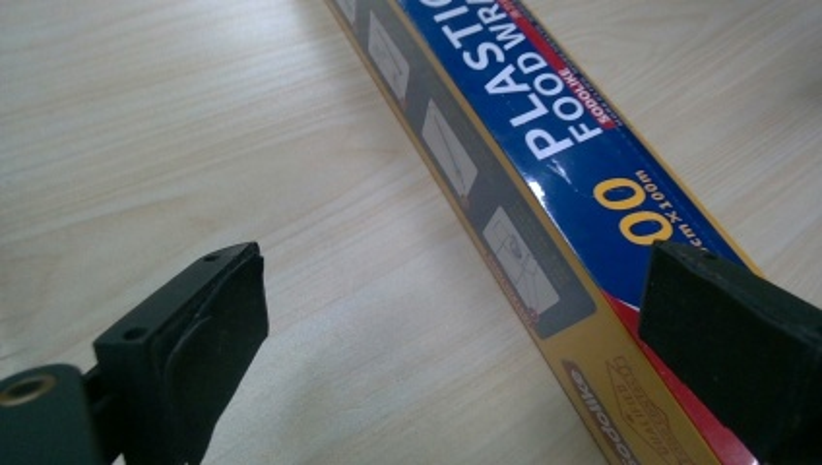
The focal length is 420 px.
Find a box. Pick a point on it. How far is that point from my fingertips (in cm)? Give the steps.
Where the fingertips would meet: pixel (447, 260), depth: about 11.4 cm
Box: pixel (567, 196), depth: about 12.3 cm
Forward = object depth - fingertip depth = 12.3 - 11.4 = 0.9 cm
Right of the fingertips: about 3.6 cm
Down from the fingertips: about -1.8 cm
Total distance = sqrt(forward^2 + right^2 + down^2) = sqrt(0.9^2 + 3.6^2 + (-1.8)^2) = 4.1 cm
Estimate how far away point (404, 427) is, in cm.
14.0
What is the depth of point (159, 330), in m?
0.06
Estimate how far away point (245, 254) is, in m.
0.09
